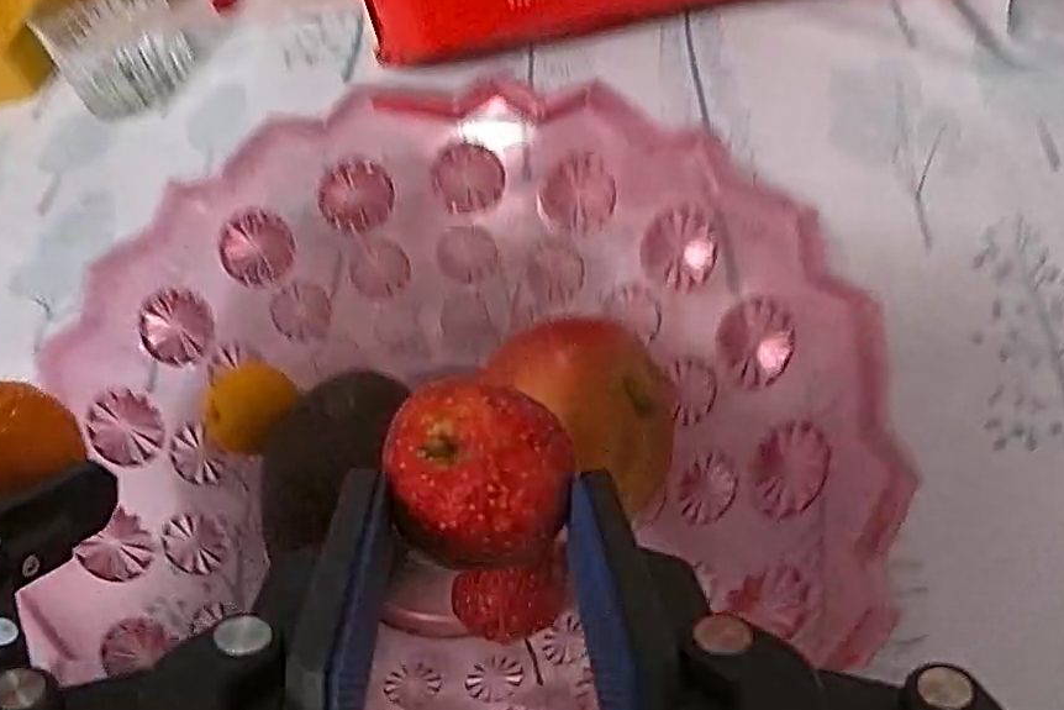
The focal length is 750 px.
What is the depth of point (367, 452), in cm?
21.4
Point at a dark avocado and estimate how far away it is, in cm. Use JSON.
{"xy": [322, 446], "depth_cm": 21.6}
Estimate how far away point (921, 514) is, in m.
0.224
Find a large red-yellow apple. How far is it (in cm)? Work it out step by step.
Location: (600, 384)
Opposite edges: (532, 327), (670, 467)
Size in the image = sqrt((670 - 532)^2 + (467 - 327)^2) = 197 px
Actual size ≈ 5.8 cm
Distance = focal length * actual size / size in the image = 750 * 5.8 / 197 = 22.1 cm
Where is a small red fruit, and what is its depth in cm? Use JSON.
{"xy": [507, 594], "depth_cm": 20.4}
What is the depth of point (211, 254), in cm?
27.4
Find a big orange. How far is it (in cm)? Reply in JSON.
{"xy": [14, 440], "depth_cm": 15.4}
